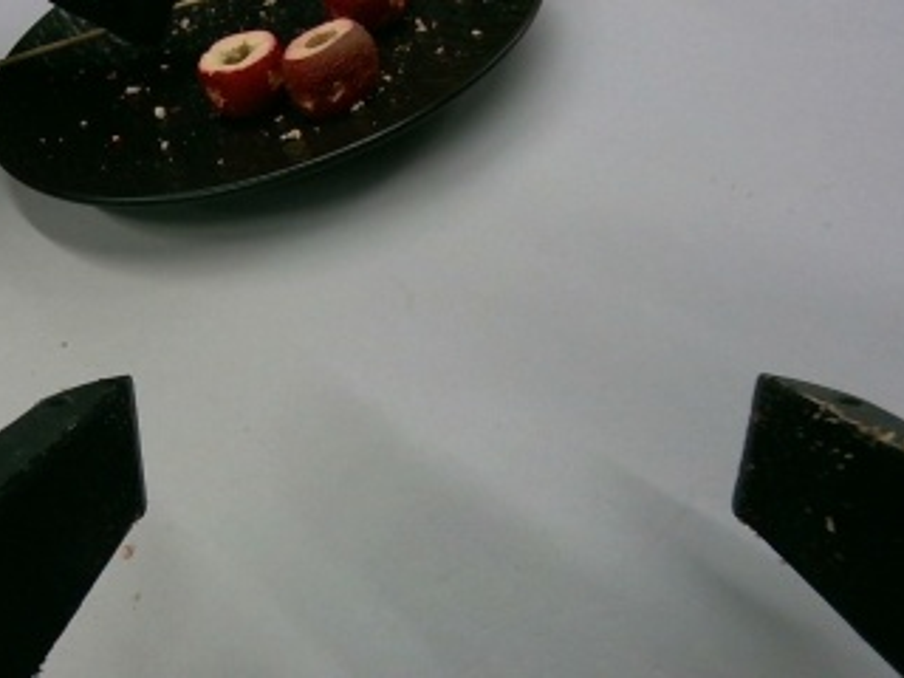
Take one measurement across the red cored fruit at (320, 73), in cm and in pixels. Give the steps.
Physical size ≈ 2.8 cm
Edges: (290, 89), (373, 47)
Size in the image = sqrt((373 - 290)^2 + (89 - 47)^2) = 93 px
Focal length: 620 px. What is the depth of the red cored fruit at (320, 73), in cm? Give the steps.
Distance = focal length * physical size / size in the image = 620 * 2.8 / 93 = 18.7 cm
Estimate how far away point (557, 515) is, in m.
0.12
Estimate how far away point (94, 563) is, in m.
0.08
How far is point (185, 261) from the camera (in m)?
0.19
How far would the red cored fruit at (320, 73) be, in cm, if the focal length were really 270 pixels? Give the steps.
Distance = focal length * physical size / size in the image = 270 * 2.8 / 93 = 8.1 cm
